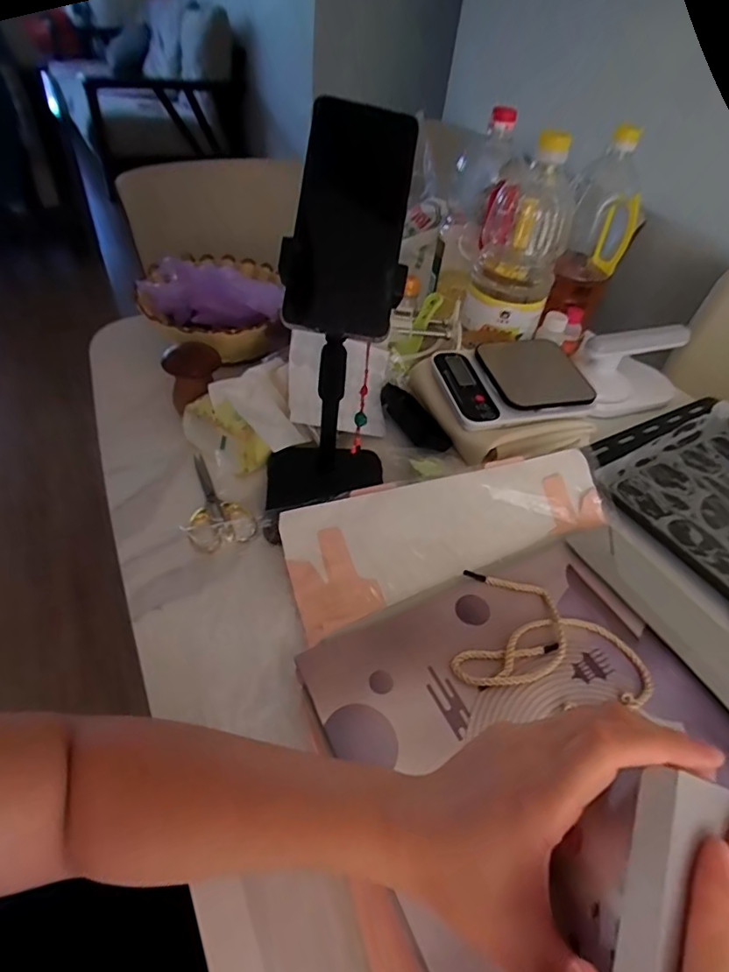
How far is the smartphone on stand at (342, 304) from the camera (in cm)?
44.8
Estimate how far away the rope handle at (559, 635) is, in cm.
42.8
